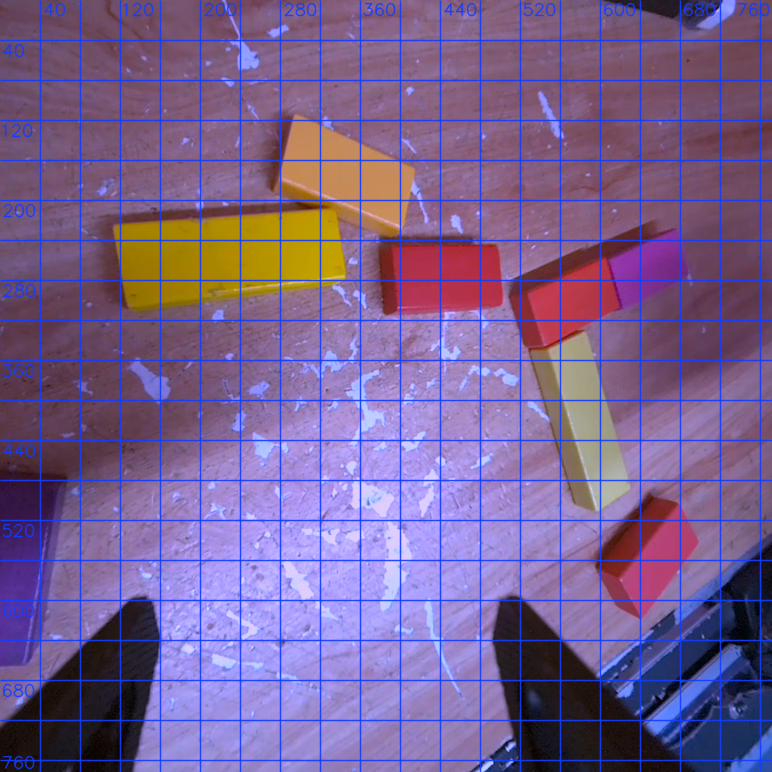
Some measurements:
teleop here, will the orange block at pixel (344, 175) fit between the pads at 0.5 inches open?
No.
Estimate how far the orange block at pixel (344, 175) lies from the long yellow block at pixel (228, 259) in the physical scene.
Roughly 2.5 inches.
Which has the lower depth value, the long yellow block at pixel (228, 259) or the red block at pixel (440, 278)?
The long yellow block.
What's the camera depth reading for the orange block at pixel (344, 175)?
Roughly 7.4 inches.
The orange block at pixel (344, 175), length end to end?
Roughly 2.4 inches.
